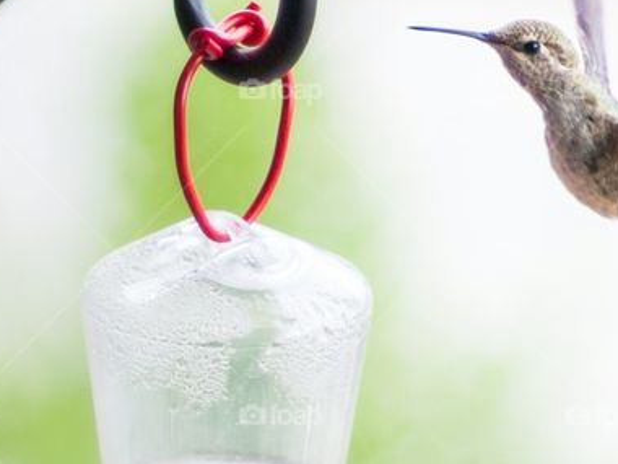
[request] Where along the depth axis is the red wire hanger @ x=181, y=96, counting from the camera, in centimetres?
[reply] 67.3 cm.
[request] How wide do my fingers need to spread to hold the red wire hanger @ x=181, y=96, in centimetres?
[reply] 2.7 cm.
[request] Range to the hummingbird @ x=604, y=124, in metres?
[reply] 0.743 m.
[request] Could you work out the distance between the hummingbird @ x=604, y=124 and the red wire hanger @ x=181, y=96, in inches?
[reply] 4.7 in.
